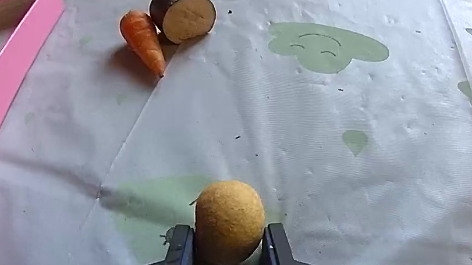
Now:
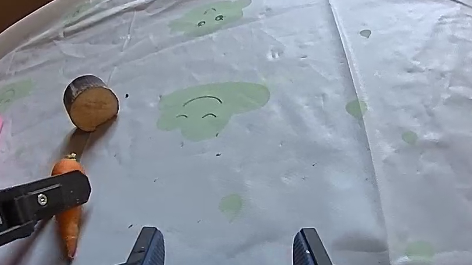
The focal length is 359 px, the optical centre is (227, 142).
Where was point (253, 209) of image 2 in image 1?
[378, 148]
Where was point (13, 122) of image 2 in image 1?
[78, 11]
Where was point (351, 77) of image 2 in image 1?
[460, 62]
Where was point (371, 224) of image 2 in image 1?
out of view
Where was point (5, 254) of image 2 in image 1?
[52, 140]
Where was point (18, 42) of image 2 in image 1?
out of view
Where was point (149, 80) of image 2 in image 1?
[257, 5]
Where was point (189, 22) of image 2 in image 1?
out of view
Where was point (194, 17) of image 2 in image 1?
out of view
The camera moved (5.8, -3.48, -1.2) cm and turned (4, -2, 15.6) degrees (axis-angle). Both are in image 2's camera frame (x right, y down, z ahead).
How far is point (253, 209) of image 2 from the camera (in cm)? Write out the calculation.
In image 1: (378, 148)
Lens distortion: too large to triangulate
Depth ≈ 15.3 cm
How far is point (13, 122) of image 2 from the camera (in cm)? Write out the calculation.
In image 1: (78, 11)
Lens distortion: too large to triangulate
Depth ≈ 27.6 cm
